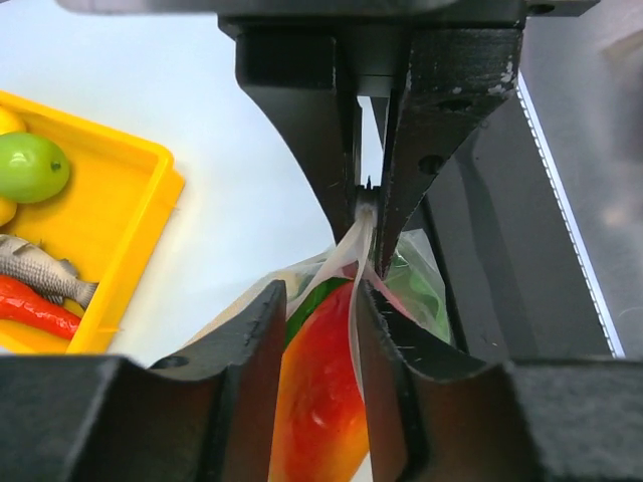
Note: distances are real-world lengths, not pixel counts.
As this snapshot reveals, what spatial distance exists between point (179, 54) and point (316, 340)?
483 mm

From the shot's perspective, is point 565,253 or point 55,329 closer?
point 565,253

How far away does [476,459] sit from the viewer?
40 millimetres

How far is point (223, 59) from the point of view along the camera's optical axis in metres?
0.486

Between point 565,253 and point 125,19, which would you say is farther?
point 125,19

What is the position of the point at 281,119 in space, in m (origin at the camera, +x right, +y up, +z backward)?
(-0.010, 0.032, -0.103)

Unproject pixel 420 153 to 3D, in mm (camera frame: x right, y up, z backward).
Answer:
(27, 24, -107)

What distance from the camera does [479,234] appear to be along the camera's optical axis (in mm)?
374

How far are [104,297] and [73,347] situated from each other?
2.16 inches

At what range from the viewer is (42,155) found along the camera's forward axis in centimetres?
44.1

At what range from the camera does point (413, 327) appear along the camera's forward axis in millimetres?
98

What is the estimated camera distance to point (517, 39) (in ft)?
0.262

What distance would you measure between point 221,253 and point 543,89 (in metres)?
0.380

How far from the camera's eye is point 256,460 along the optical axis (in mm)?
78

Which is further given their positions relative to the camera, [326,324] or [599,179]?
[599,179]

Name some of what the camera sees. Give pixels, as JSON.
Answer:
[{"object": "whitish zipper", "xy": [354, 332]}, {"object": "red-orange mango", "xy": [316, 403]}]

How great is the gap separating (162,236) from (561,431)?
46.3 centimetres

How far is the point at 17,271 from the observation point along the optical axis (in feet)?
1.427
